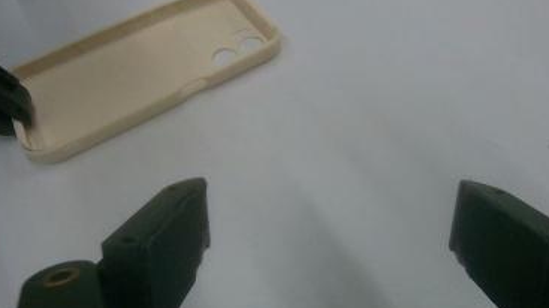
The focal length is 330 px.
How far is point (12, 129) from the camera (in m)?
0.193
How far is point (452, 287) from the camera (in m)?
0.154
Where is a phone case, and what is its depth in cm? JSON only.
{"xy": [139, 77], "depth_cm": 21.4}
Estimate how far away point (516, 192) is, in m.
0.176
